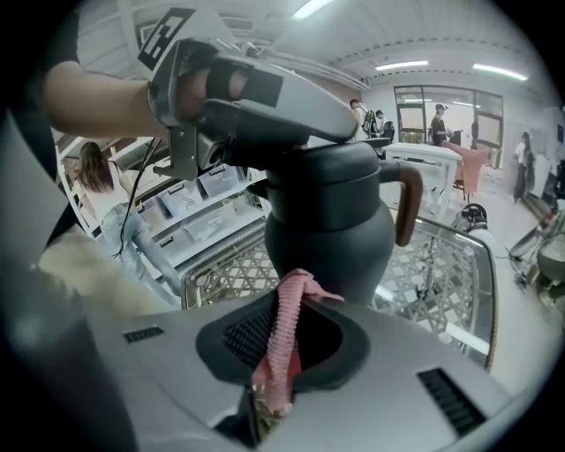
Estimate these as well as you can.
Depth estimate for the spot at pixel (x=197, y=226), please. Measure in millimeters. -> The camera is 1293 millimeters from the spot at pixel (x=197, y=226).
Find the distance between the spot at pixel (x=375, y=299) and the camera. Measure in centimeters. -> It's about 18.7 centimeters away.
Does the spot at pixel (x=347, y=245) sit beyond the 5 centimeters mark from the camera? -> yes
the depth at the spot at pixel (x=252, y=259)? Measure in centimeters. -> About 34.9 centimeters from the camera.
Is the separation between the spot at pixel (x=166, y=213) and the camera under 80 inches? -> yes
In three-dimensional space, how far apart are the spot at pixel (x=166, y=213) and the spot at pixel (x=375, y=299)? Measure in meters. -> Close to 1.722 meters.
